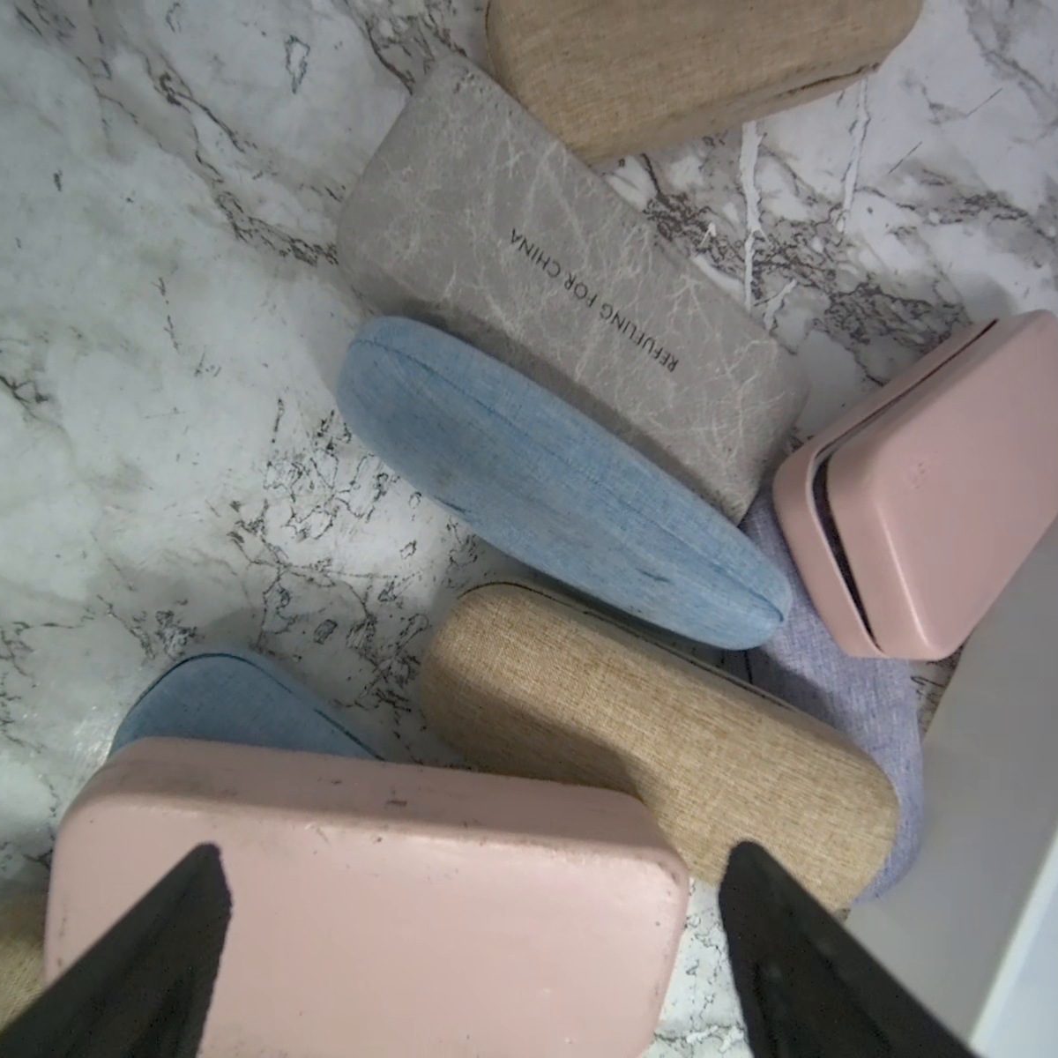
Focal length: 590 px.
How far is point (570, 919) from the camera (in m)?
0.16
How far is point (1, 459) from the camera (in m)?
0.18
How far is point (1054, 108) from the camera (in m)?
0.26
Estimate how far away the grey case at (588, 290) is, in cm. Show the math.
Physical size ≈ 15.7 cm
Opposite edges: (374, 157), (794, 419)
Size in pixels = √((794 - 374)² + (419 - 157)²) = 495 px
Depth = focal length · physical size / size in pixels = 590 · 15.7 / 495 = 18.7 cm
